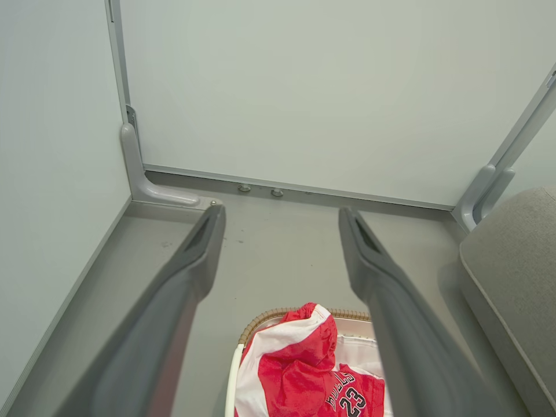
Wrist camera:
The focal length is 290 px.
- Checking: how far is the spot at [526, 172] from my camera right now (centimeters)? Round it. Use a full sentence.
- Seen from the camera, the spot at [526, 172] lies at a depth of 81 cm.
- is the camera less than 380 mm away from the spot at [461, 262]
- nope
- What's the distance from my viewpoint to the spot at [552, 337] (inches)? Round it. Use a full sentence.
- In this image, the depth of the spot at [552, 337] is roughly 17 in.
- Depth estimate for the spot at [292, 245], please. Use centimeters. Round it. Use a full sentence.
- The z-distance from the camera to the spot at [292, 245] is 75 cm.
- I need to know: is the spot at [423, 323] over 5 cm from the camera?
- yep
